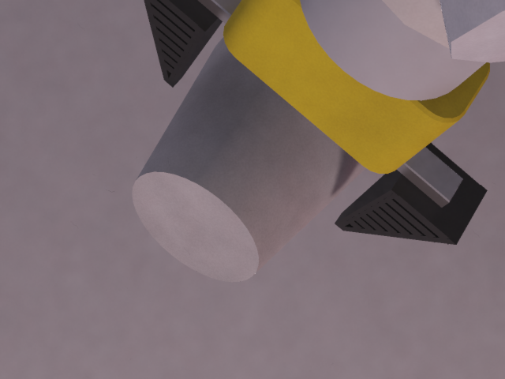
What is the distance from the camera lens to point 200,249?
0.40m

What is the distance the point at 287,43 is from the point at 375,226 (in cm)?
9.8

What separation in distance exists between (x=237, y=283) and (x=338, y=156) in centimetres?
82.3

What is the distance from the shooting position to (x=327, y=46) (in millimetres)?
293

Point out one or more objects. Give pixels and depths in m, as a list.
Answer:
- cup (237, 174): 0.374 m

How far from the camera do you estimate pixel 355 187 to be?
48.03 inches

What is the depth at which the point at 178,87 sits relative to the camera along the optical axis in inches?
48.37

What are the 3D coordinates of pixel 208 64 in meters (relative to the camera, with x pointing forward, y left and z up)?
(0.420, 0.019, 0.055)

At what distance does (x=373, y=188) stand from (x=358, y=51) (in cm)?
10.9

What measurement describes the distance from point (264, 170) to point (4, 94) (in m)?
0.92

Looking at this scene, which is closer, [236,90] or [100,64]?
[236,90]

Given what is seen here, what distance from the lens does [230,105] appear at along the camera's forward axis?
0.39 meters

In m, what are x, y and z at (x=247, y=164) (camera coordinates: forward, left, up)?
(0.376, 0.002, 0.010)

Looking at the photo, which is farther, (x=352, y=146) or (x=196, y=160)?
(x=196, y=160)

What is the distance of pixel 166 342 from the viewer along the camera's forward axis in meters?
1.21

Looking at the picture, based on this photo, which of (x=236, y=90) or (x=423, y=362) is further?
(x=423, y=362)

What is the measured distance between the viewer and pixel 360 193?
4.000 ft

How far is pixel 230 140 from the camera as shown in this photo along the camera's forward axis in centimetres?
38.0
